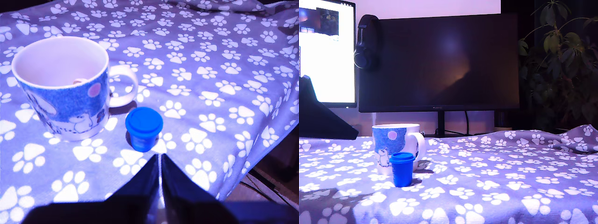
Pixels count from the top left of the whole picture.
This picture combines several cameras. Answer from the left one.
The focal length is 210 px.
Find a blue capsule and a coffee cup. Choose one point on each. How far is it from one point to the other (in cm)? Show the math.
Blue capsule: pixel (143, 127), depth ~ 19.5 cm
Coffee cup: pixel (61, 88), depth ~ 16.6 cm
Offset across the image ~ 7.1 cm
Depth offset = 19.5 - 16.6 = 2.9 cm
Distance = sqrt(offset across the image**2 + depth offset**2) = sqrt(7.1**2 + 2.9**2) = 7.7 cm
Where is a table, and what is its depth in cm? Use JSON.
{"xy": [224, 56], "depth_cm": 37.0}
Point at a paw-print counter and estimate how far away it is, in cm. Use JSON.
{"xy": [224, 69], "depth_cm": 34.1}
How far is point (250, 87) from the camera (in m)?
0.314
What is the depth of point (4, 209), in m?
0.175
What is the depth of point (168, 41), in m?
0.391
